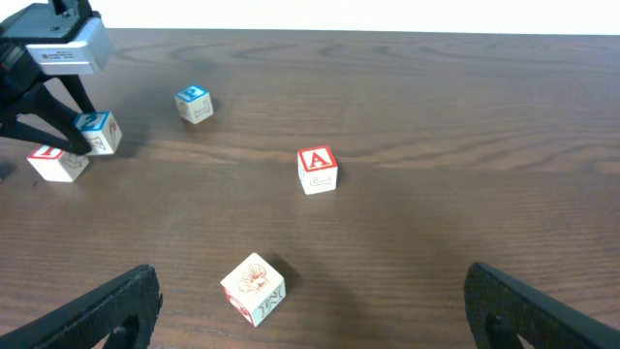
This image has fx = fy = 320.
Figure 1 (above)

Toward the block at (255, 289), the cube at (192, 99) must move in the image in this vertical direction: down.
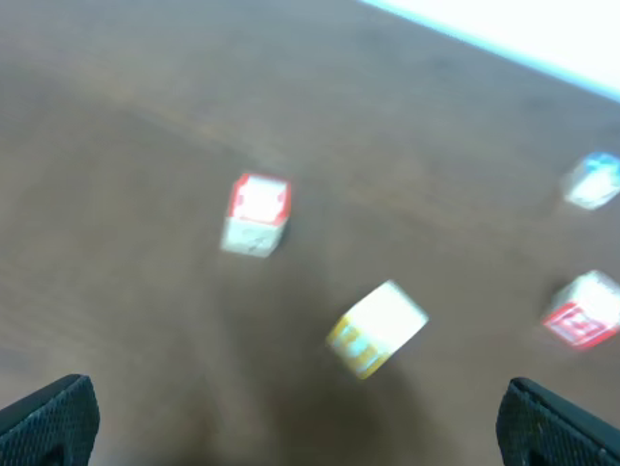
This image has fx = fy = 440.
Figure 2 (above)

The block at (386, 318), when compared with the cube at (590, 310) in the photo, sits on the left.
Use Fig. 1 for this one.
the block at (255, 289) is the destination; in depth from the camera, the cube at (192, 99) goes closer
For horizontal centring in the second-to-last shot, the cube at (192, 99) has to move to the right.
